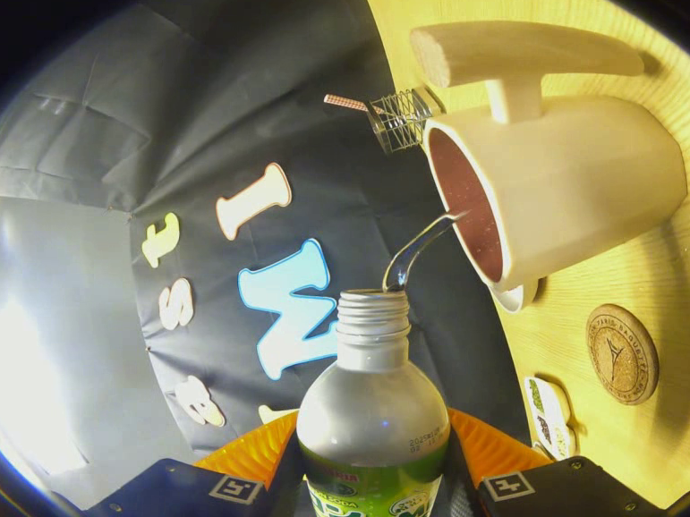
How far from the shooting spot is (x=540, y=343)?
0.896ft

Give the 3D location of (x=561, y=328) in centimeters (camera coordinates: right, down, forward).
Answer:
(20.3, 7.0, 21.3)

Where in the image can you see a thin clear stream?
(408, 254)

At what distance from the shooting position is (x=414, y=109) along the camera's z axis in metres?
0.364

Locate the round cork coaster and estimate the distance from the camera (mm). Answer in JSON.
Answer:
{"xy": [622, 354], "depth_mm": 114}

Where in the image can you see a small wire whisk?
(393, 117)

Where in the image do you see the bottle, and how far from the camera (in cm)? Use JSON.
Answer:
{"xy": [373, 442], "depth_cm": 8.0}

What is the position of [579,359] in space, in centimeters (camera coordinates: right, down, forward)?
(20.6, 9.6, 18.3)

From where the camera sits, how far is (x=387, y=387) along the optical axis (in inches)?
3.65

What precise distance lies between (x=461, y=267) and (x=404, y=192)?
0.769ft

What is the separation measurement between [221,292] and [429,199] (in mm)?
638

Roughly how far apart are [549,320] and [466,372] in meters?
0.377

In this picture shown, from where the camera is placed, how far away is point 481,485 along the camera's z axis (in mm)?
53

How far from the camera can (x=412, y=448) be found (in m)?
0.080

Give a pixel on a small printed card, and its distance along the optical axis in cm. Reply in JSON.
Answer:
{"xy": [549, 417], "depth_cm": 23.5}

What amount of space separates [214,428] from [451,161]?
1.114 meters

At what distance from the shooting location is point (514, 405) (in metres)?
0.497

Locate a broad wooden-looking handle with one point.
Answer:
(523, 54)

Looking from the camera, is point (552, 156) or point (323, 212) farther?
point (323, 212)

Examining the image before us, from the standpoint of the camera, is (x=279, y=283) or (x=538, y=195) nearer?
(x=538, y=195)

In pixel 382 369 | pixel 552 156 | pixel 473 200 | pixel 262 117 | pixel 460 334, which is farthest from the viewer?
pixel 262 117

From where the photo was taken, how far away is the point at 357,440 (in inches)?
3.19

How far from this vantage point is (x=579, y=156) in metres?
0.062
